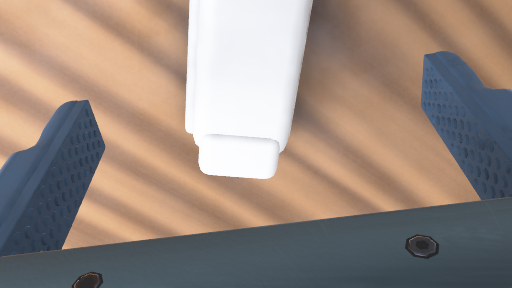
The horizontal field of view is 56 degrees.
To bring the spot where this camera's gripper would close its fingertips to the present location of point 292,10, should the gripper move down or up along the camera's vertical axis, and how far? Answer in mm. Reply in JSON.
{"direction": "up", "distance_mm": 41}

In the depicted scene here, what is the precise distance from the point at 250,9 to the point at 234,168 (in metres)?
0.079

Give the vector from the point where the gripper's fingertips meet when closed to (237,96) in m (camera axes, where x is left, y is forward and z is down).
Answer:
(0.009, 0.056, -0.008)

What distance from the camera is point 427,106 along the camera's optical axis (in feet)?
0.509

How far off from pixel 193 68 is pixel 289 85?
0.064 metres

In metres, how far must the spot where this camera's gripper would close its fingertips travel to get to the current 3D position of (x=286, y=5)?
0.057

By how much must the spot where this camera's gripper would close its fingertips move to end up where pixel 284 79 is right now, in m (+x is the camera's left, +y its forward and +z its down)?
(-0.013, 0.052, -0.015)

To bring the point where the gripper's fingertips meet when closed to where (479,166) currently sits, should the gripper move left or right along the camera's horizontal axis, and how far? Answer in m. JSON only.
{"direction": "right", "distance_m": 0.056}

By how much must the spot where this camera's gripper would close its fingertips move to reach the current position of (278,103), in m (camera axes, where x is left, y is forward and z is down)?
(-0.010, 0.059, -0.005)

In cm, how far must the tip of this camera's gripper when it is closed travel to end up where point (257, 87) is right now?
5.5

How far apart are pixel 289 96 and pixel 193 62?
0.063m

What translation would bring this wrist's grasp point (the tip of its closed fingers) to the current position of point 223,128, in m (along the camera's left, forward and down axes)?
(0.016, 0.065, 0.007)

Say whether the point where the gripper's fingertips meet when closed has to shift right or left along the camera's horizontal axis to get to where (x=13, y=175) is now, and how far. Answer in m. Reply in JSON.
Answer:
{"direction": "left", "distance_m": 0.064}

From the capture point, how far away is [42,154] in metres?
0.132

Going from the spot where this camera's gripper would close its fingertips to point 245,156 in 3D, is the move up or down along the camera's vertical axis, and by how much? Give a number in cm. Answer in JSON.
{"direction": "down", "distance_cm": 2.0}

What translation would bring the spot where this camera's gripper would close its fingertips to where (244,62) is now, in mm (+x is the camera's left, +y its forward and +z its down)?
(5, 47, -22)

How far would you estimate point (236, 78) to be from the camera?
21.5 cm

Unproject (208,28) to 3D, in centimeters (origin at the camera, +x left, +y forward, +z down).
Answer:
(2.0, 20.3, -4.9)

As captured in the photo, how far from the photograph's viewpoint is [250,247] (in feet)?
0.245

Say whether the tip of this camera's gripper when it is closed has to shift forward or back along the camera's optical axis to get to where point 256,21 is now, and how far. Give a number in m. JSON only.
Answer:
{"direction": "forward", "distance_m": 0.038}
